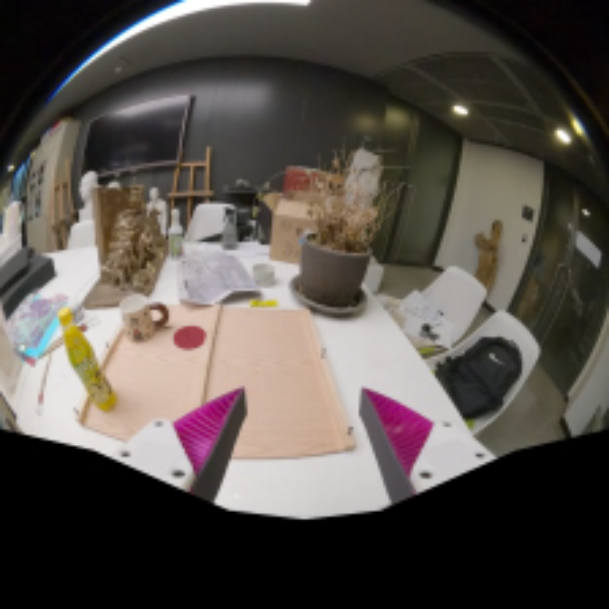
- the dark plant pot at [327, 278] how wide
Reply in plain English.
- That'd be about 18 cm.
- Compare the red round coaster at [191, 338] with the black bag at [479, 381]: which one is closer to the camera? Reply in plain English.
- The red round coaster is closer to the camera.
